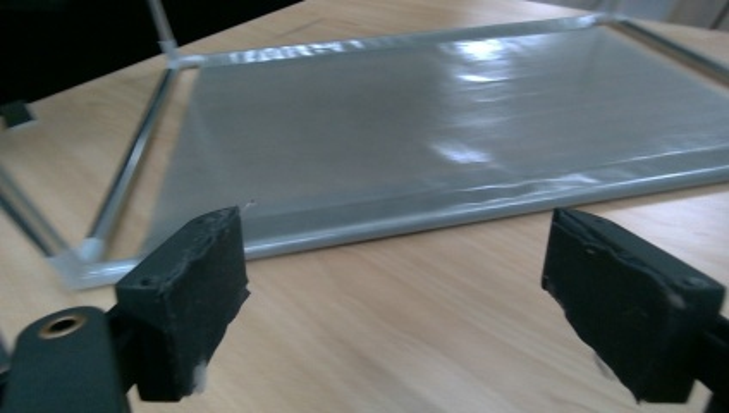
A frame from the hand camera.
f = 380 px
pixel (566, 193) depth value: 0.22 meters.
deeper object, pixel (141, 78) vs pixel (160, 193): Pixel (141, 78).
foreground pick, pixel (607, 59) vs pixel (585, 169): Pixel (585, 169).
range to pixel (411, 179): 0.24 meters.
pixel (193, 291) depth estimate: 0.07 meters.
